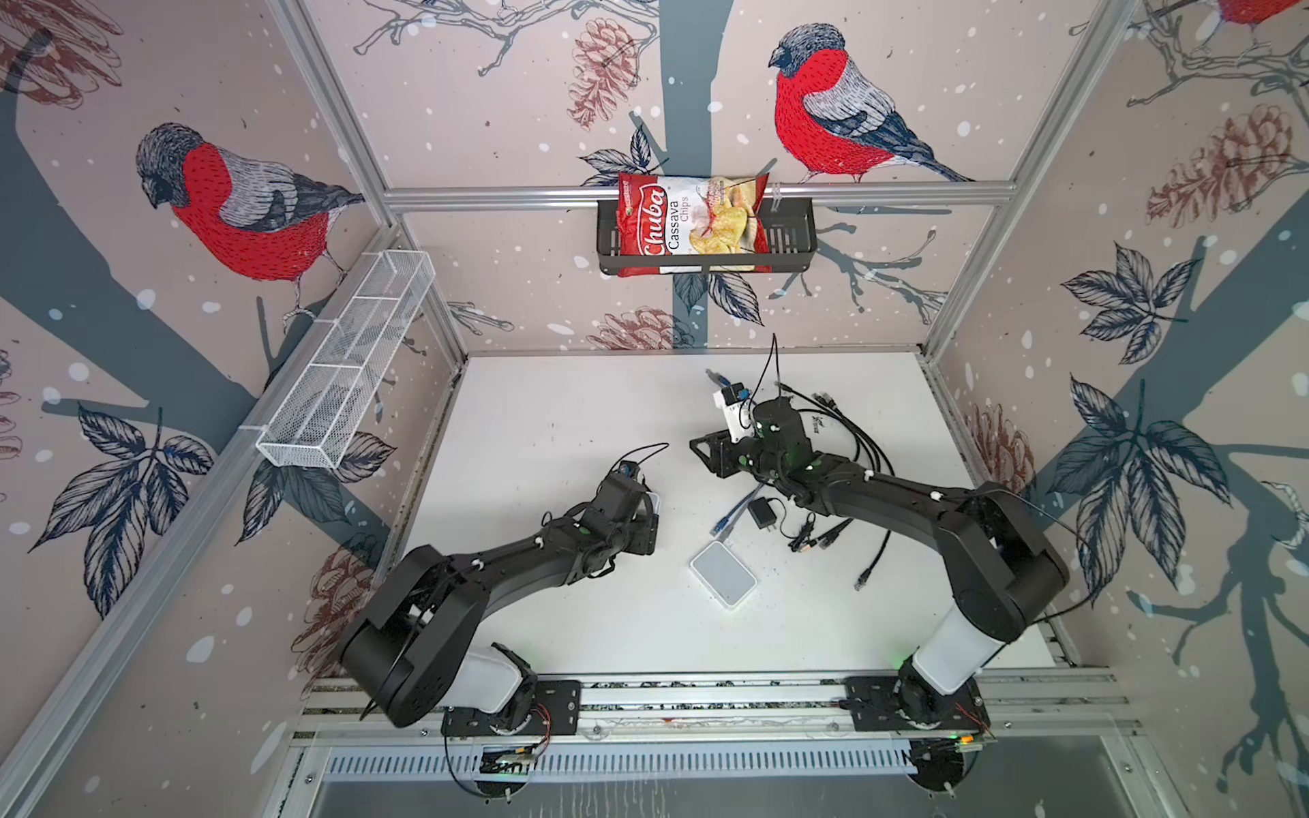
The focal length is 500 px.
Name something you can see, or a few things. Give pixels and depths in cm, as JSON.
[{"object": "black cable gold green plug", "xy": [819, 398], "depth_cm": 114.2}, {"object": "aluminium base rail", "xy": [1093, 703], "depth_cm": 75.8}, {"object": "red cassava chips bag", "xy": [657, 213], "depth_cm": 90.7}]
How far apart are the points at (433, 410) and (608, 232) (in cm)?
61.3
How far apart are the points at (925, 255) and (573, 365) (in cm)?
85.9
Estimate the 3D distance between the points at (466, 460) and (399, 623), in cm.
62.8
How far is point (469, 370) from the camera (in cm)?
123.3
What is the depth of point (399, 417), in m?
1.035
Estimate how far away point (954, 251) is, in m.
1.092
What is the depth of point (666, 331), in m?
1.259
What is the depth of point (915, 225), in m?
1.044
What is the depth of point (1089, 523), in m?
0.808
